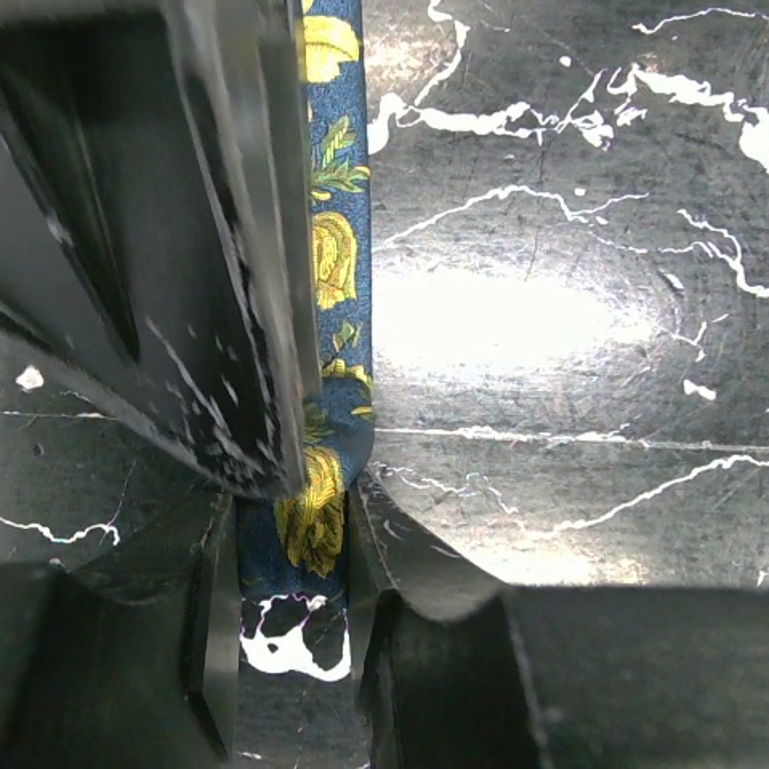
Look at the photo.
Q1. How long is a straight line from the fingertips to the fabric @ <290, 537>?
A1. 24 mm

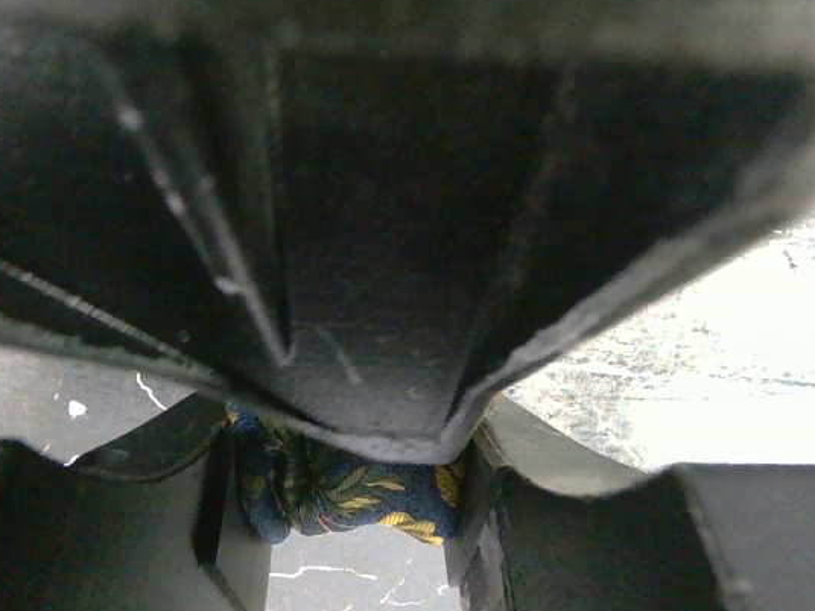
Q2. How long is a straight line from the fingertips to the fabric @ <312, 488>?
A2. 51 mm

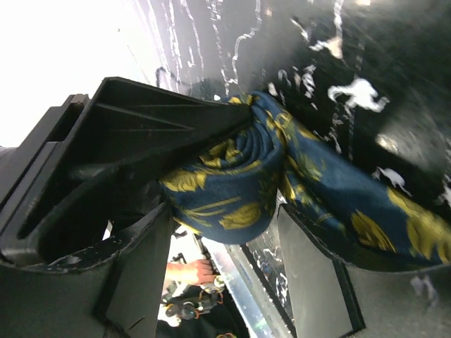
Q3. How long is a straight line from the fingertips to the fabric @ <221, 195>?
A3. 28 mm

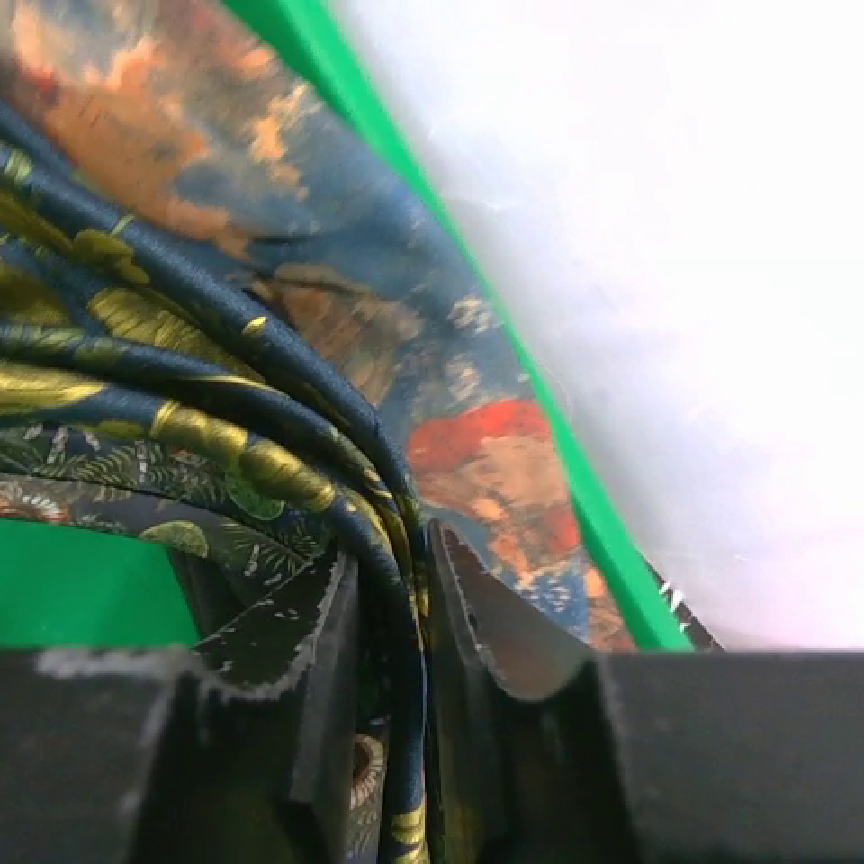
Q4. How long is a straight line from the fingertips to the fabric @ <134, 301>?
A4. 71 mm

